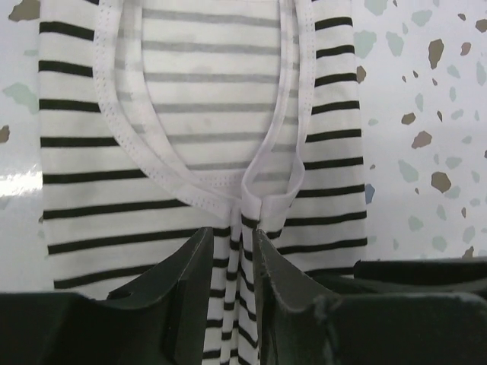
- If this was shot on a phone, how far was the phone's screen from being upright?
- 75 deg.
